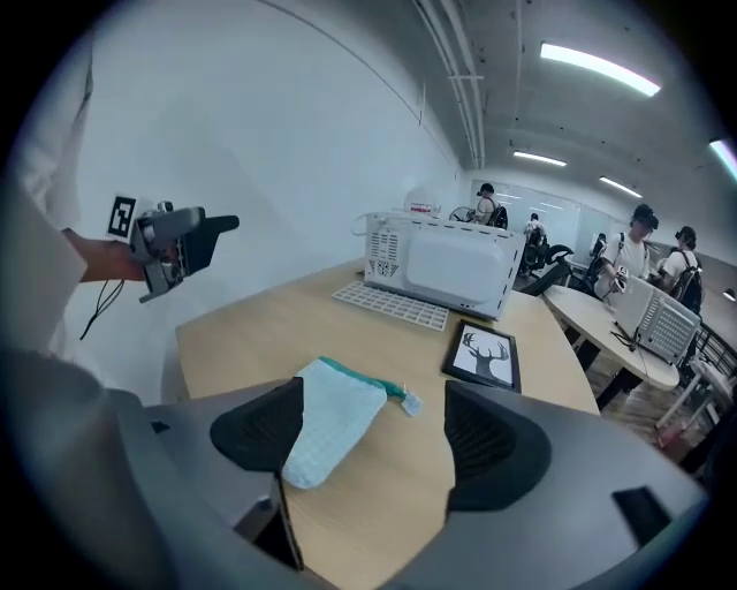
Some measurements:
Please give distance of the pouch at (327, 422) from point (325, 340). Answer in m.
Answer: roughly 0.191 m
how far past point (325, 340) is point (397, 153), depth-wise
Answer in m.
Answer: roughly 0.910 m
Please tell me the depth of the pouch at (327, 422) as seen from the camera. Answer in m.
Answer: roughly 0.200 m
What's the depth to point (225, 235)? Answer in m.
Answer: roughly 0.509 m
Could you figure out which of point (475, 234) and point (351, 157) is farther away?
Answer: point (351, 157)
